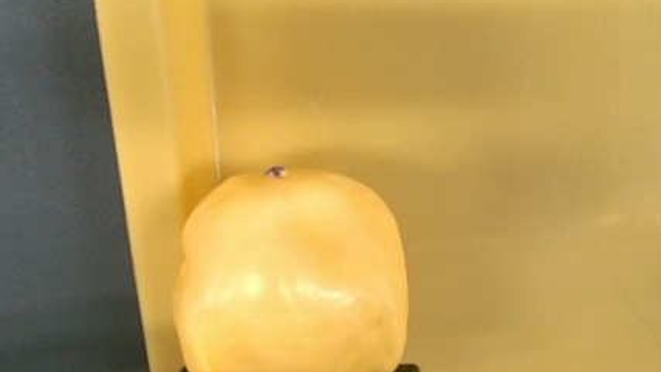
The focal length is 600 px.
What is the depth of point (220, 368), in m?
0.132
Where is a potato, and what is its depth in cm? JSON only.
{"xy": [291, 320], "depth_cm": 13.0}
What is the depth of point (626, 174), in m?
0.224
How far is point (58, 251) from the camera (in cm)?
18.8
